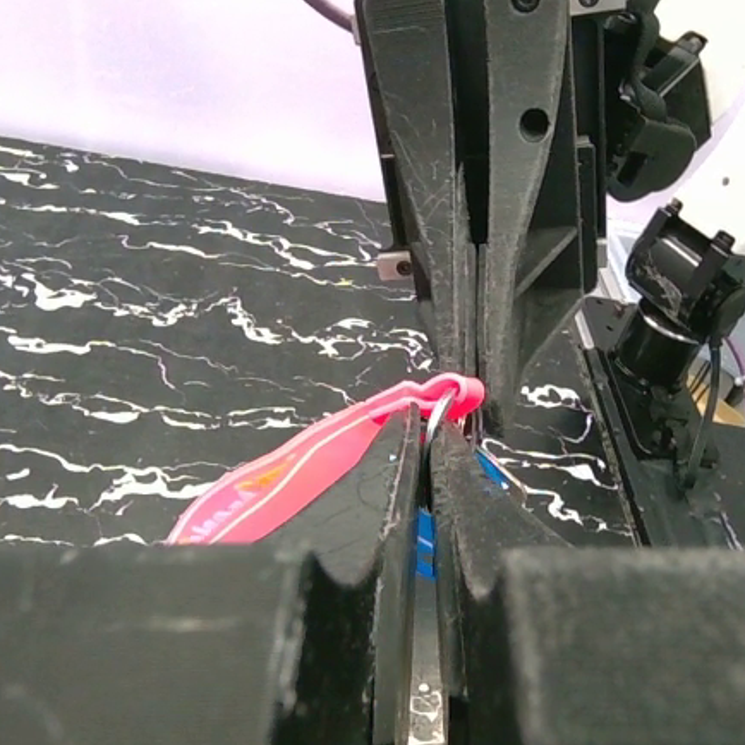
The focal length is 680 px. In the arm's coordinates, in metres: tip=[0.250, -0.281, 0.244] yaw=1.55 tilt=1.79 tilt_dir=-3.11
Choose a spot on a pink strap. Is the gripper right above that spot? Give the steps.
Pink strap: pixel (260, 496)
Where the gripper would land: below the image
Error right in the image ≈ -0.034 m
Error up in the image ≈ 0.001 m
Image right, in the arm's axes = (cos(yaw), sin(yaw)) = (cos(1.55), sin(1.55)) = (0.021, 1.000)
Image up, in the arm's axes = (-sin(yaw), cos(yaw)) = (-1.000, 0.021)
Move = error right * image right + error up * image up = -0.034 * (0.021, 1.000) + 0.001 * (-1.000, 0.021) = (-0.002, -0.034) m
Goal = tip + move = (0.250, -0.281) + (-0.002, -0.034) = (0.248, -0.315) m
Length of the move = sqrt((-0.002)^2 + (-0.034)^2) = 0.034 m
Lined up (within 0.02 m)? 0.034 >= 0.02, so no
